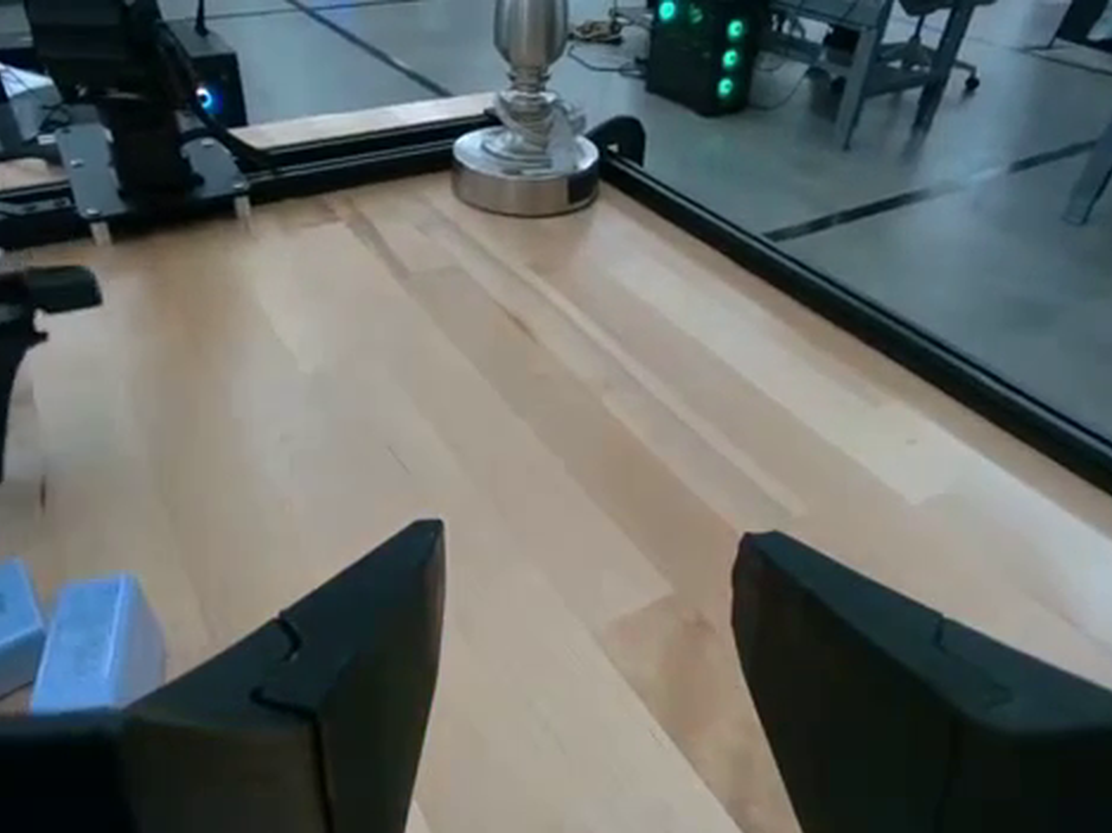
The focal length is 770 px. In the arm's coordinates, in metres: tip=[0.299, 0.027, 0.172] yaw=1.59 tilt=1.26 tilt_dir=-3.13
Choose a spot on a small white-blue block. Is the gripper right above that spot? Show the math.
Small white-blue block: pixel (107, 656)
Spot straight below the gripper: below the picture
Offset right in the picture ≈ -0.148 m
Offset up in the picture ≈ 0.079 m
Picture right, in the arm's axes = (cos(yaw), sin(yaw)) = (cos(1.59), sin(1.59)) = (-0.019, 1.000)
Picture up, in the arm's axes = (-sin(yaw), cos(yaw)) = (-1.000, -0.019)
Move = offset right × picture right + offset up × picture up = -0.148 × (-0.019, 1.000) + 0.079 × (-1.000, -0.019) = (-0.076, -0.150) m
Goal = tip + move = (0.299, 0.027) + (-0.076, -0.150) = (0.223, -0.123) m
Distance to move = √((-0.076)² + (-0.150)²) = 0.168 m
Lined up (within 0.02 m)? 0.168 ≥ 0.02, so no
